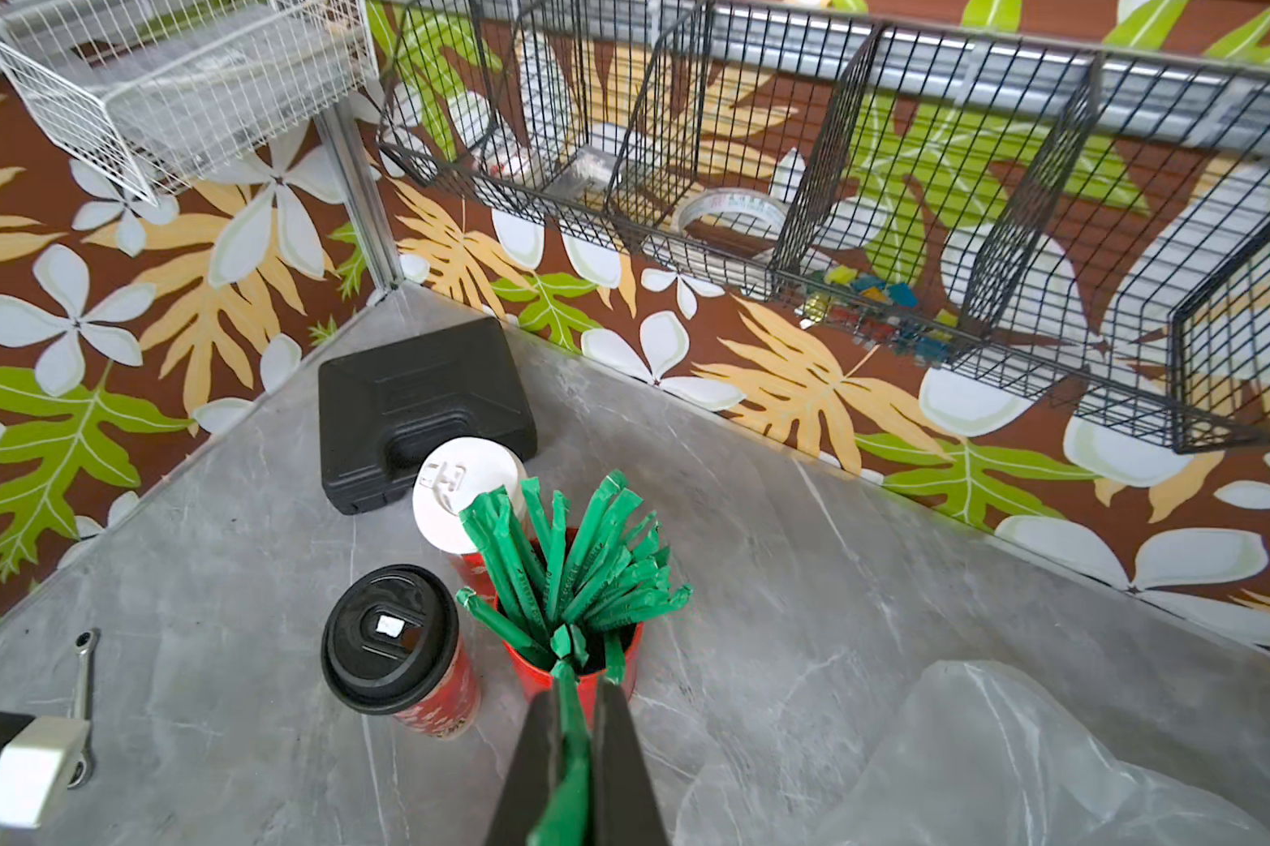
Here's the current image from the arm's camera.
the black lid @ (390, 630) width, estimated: 8.2 cm
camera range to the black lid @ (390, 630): 35.2 cm
